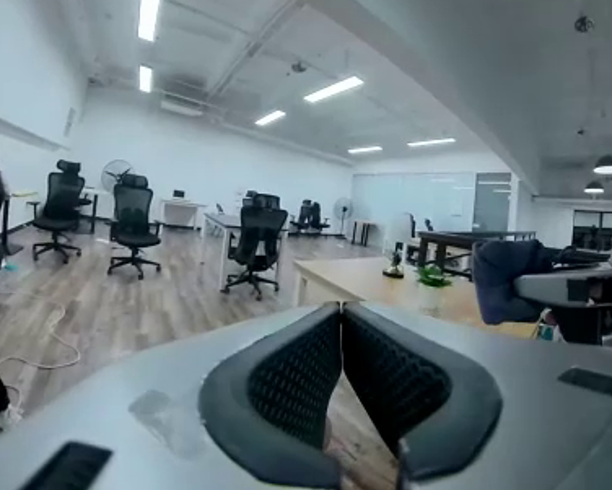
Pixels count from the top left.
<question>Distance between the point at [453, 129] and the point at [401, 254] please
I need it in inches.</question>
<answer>They're about 209.3 inches apart.</answer>
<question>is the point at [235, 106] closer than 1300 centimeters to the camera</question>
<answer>yes</answer>
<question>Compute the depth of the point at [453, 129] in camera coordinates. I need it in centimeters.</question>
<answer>479.9 centimeters or so.</answer>
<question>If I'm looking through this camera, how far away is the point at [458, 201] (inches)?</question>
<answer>The depth is 201.8 inches.</answer>
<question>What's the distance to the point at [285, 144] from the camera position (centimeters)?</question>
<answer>Roughly 617.3 centimeters.</answer>
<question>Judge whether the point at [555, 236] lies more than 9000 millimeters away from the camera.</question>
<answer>no</answer>
